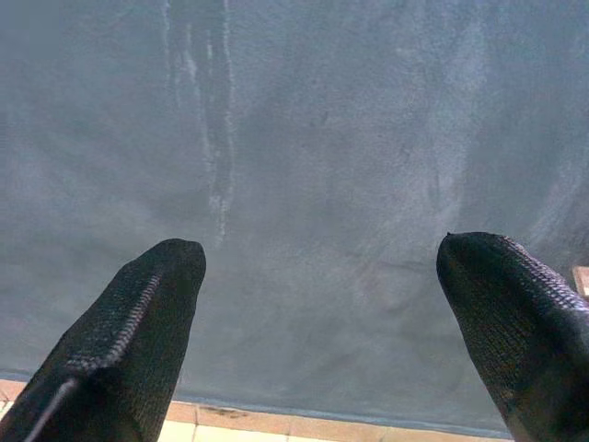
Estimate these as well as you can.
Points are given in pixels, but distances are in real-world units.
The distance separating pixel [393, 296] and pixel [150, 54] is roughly 0.380 meters.
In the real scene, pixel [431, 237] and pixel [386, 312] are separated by 0.144 meters, point to point.
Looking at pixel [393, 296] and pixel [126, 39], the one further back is pixel [393, 296].
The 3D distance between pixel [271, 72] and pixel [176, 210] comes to 0.184 meters.
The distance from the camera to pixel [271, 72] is 0.299 meters.
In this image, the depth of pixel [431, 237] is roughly 0.413 meters.
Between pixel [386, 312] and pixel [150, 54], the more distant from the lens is pixel [386, 312].
